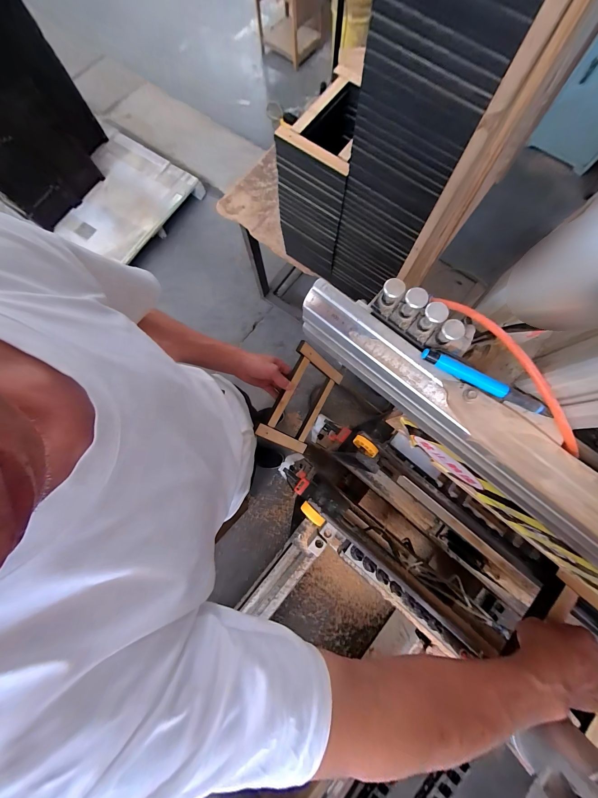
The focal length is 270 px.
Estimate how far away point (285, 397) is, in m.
0.662
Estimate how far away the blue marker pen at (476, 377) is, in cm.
24.4
